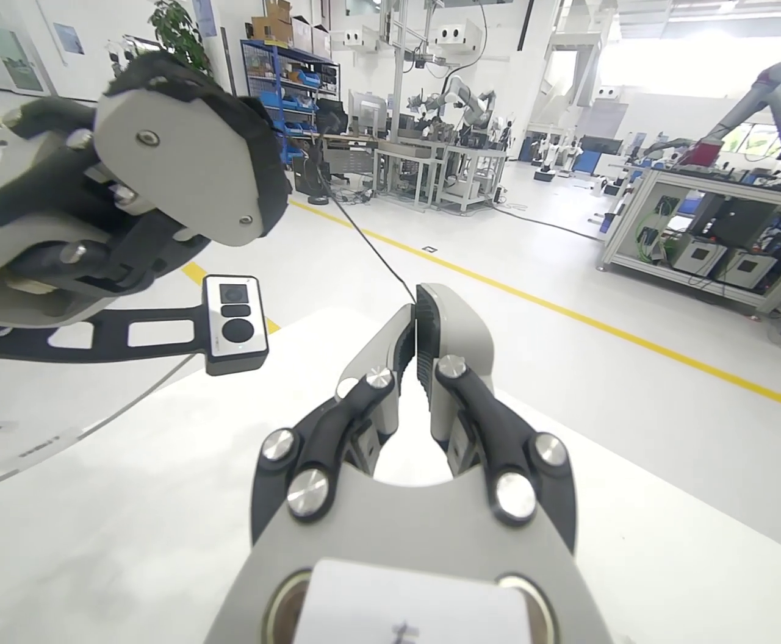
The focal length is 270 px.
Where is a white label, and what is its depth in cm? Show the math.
Position in the image: (354, 602)
Edges: (304, 601), (524, 601)
Apparent size = 524 - 304 = 220 px
Actual size ≈ 3.6 cm
Depth = focal length · actual size / apparent size = 270 · 3.6 / 220 = 4.4 cm
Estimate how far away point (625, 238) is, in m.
2.57
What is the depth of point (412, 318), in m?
0.12
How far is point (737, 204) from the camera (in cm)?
221.6
